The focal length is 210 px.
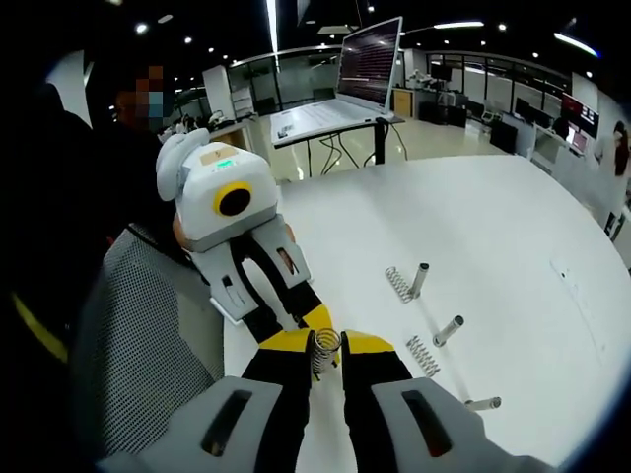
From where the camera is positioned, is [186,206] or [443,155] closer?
[186,206]

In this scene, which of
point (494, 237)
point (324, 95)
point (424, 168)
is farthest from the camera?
point (324, 95)

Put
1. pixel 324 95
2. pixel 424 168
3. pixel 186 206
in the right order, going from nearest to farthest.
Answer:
pixel 186 206
pixel 424 168
pixel 324 95

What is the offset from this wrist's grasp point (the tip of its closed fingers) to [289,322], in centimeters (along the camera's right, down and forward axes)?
(-4.6, 3.9, 11.7)

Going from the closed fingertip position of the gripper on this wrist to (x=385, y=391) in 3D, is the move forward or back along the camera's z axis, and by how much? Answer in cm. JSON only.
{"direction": "back", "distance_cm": 7.3}

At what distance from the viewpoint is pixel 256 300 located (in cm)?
14.4

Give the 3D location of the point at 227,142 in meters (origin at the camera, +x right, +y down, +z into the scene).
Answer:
(-0.893, -0.920, 1.644)

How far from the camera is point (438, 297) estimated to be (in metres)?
0.24

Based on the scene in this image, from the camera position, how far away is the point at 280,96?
4.54 metres

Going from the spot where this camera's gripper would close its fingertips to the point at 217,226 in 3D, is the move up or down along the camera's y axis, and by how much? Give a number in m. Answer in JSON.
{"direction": "up", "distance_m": 0.072}

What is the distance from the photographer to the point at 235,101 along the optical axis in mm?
4432

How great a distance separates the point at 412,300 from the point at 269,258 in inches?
7.26

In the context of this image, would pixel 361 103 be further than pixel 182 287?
Yes

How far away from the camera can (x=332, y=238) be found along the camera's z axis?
33.9 cm

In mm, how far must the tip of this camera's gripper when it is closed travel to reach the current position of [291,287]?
47

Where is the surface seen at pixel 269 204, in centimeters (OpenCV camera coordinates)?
(-4.0, -2.7, 14.9)

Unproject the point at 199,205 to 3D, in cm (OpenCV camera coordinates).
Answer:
(-7.2, -2.1, 10.5)

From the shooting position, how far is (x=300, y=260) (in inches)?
6.45

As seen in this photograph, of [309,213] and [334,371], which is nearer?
[334,371]

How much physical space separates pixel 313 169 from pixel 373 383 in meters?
2.44

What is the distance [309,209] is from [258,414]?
0.38 m

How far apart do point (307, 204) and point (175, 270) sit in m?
0.28

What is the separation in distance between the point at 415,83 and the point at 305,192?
5386mm

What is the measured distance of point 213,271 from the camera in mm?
138

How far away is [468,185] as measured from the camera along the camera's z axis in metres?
0.41

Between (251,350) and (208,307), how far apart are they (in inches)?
3.74

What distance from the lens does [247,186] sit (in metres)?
0.12
